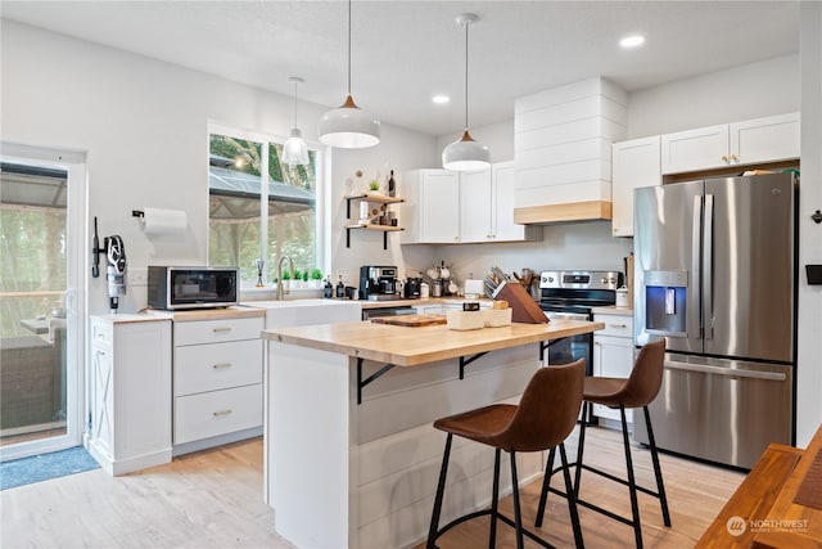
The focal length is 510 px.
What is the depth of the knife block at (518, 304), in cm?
273.2
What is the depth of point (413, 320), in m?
2.607
